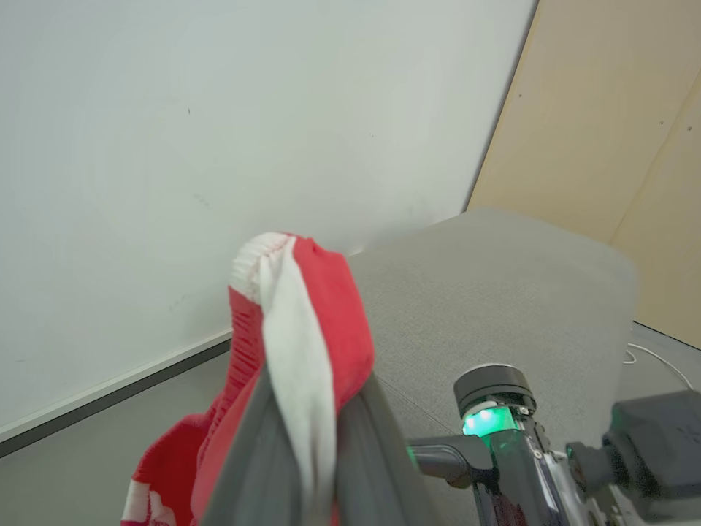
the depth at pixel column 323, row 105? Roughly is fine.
around 85 cm
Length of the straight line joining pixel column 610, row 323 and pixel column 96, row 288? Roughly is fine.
around 95 cm
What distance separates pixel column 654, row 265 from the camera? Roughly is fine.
around 133 cm
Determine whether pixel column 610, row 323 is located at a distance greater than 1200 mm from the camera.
no
